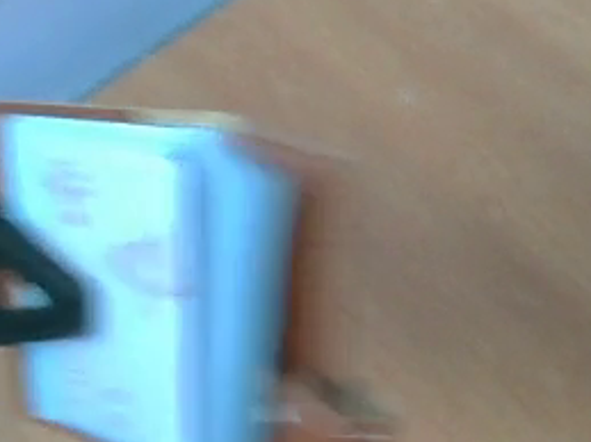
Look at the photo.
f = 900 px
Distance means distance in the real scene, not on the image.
How far is the spot at pixel <119, 308> located from the spot at pixel <42, 99>? Tell me briefly. Answer: My estimate is 60.3 cm.
What's the distance from my viewpoint to the spot at pixel <201, 44>? Tell me briefly. Answer: Looks like 73.2 cm.
Distance of the spot at pixel <201, 44> relative to the spot at pixel <265, 131>? Tell me briefly. Answer: Close to 12.6 cm.
